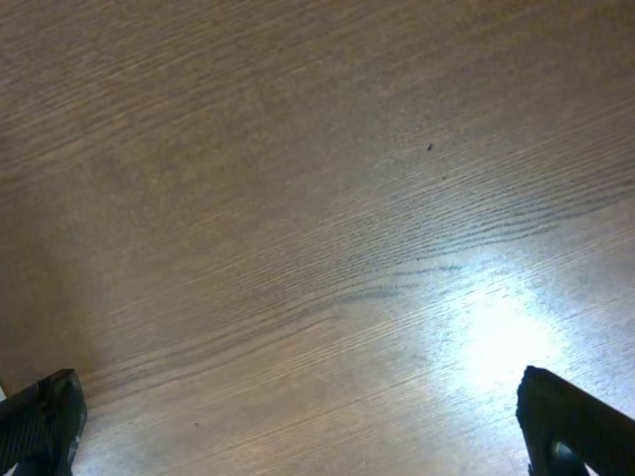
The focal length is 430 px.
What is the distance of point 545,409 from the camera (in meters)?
0.09

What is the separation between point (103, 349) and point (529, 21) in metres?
0.36

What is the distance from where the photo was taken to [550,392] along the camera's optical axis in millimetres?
87

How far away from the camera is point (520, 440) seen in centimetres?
36.9

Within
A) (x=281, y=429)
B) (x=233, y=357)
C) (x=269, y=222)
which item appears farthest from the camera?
(x=281, y=429)

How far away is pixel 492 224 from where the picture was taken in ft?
1.03

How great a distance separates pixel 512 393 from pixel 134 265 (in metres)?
0.31

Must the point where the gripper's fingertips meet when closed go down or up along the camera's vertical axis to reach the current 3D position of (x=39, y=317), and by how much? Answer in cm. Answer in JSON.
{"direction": "down", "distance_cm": 2.1}

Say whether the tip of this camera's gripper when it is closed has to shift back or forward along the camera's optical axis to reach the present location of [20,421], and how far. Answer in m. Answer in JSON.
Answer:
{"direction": "back", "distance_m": 0.024}

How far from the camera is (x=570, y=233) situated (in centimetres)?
32.5

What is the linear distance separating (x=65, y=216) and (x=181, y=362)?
13.1 centimetres

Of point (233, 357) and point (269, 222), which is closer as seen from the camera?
point (269, 222)

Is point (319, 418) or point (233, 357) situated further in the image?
point (319, 418)

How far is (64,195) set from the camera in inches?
10.55

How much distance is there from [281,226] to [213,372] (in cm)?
12.1

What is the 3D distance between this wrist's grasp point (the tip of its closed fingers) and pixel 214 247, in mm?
208

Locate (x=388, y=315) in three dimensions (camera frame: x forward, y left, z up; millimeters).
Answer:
(322, -52, -57)

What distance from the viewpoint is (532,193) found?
0.31 metres

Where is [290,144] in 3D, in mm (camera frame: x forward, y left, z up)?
(280, 18, 61)

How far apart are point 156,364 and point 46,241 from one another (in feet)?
0.38

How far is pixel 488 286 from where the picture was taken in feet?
1.07

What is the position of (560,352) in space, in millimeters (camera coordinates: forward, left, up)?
(351, -192, -91)

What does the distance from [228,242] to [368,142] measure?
116 mm

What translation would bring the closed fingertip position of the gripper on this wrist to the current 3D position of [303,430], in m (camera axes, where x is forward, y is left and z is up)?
(0.244, 0.005, -0.117)

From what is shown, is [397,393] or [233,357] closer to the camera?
[233,357]

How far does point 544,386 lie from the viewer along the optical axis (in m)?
0.09

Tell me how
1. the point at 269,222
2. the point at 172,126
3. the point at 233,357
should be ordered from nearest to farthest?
1. the point at 172,126
2. the point at 269,222
3. the point at 233,357
